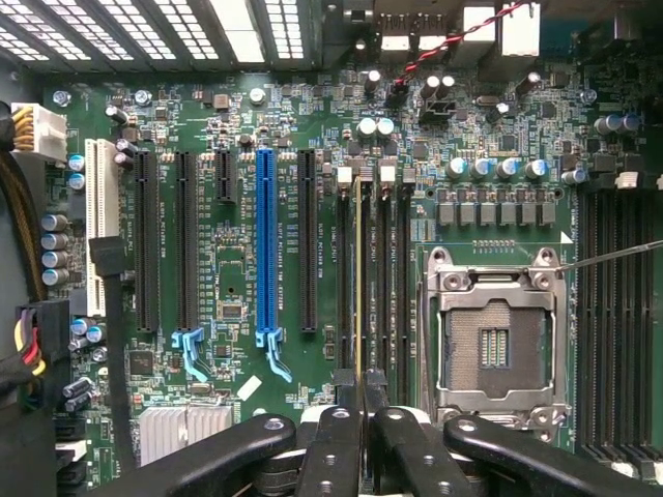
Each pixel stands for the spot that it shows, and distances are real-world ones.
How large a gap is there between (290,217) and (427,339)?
0.09 meters

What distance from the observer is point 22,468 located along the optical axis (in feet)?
0.55

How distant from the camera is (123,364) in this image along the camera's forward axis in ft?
0.67

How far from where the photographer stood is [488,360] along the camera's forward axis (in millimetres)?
209

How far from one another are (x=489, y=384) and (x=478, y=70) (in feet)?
0.53

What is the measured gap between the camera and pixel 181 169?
0.20 m

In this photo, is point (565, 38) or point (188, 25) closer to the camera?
point (188, 25)

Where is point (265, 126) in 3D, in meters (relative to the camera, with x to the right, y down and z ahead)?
(-0.033, -0.065, 0.208)

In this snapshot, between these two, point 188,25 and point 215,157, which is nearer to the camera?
point 188,25

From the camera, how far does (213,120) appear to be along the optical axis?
0.21 metres

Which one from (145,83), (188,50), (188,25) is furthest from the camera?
(145,83)

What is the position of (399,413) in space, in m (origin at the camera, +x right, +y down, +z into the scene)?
(0.019, 0.045, 0.113)

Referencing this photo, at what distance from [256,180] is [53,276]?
0.11 metres

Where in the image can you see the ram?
(359, 281)

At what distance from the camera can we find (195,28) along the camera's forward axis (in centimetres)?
16.8

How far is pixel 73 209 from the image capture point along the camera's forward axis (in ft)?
0.67

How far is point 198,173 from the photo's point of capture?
209mm

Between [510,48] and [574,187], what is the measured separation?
0.08 m
